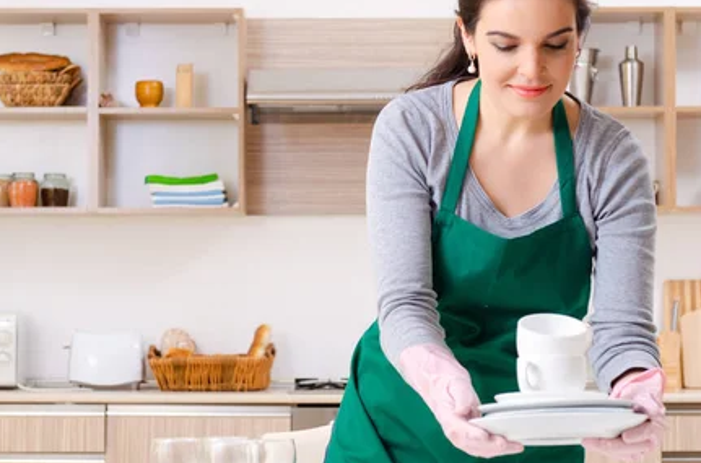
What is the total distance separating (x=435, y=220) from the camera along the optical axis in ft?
6.44

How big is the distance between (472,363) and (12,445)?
2.51 meters

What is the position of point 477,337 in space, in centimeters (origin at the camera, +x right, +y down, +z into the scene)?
(20, 16, 202)

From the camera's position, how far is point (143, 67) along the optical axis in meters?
4.72

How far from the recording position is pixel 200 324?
468 cm

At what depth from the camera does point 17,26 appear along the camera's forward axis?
15.5 ft

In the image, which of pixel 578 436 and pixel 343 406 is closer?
pixel 578 436

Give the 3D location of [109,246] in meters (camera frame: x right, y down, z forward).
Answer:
(-0.86, 0.05, 4.70)

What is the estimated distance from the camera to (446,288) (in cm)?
201

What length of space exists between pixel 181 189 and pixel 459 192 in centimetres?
261

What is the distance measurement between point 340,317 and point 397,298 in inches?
113

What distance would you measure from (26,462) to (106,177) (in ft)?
3.55

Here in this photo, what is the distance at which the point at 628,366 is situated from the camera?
1777 millimetres

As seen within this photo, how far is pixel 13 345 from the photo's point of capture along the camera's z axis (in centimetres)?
436

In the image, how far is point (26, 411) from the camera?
4.13 meters

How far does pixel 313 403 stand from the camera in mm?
4117

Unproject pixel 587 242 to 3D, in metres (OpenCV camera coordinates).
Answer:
(0.36, 0.02, 1.97)

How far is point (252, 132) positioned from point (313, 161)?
24 centimetres

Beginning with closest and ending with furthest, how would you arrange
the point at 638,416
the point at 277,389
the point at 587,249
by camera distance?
the point at 638,416, the point at 587,249, the point at 277,389

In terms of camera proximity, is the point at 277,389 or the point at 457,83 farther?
the point at 277,389

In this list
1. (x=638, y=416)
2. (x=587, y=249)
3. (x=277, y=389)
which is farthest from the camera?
(x=277, y=389)

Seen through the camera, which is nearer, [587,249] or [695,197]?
[587,249]

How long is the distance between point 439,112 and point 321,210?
8.74ft
